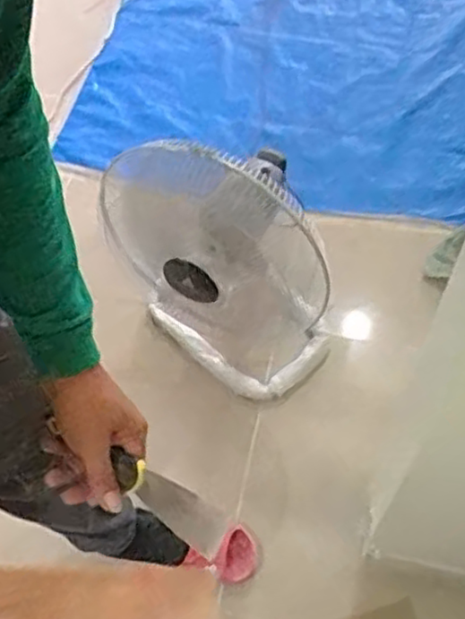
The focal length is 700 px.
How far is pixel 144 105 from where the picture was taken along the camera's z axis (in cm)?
201.4

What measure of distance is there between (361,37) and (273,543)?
1.544 meters

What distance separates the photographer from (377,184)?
1.848 m

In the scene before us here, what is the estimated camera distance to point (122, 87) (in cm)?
205.1

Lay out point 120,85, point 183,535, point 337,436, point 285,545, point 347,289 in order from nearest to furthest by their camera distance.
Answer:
point 183,535 → point 285,545 → point 337,436 → point 347,289 → point 120,85

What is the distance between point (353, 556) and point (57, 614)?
86.7cm

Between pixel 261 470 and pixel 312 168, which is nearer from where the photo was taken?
pixel 261 470

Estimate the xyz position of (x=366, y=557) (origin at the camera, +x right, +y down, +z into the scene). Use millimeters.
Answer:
(258, 476, 1322)

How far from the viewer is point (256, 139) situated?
1.918 metres

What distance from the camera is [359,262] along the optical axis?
179.7 cm

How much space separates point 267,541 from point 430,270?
743mm

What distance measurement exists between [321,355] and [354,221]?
44.7 cm

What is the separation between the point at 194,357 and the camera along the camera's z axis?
1.563 meters

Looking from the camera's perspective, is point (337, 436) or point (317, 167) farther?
point (317, 167)

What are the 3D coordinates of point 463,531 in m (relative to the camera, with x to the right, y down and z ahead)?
(0.454, 0.437, 1.352)

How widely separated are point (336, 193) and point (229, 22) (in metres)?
0.711

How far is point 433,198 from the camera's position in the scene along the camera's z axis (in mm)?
1740

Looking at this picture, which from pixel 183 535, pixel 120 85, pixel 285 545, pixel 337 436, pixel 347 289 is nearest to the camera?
pixel 183 535

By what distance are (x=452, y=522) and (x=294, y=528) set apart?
315mm

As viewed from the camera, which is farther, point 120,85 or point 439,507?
point 120,85

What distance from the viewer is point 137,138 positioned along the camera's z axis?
196.6 centimetres

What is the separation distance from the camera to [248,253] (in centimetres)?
135.2

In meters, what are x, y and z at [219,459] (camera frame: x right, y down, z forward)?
(-0.026, 0.314, 1.459)
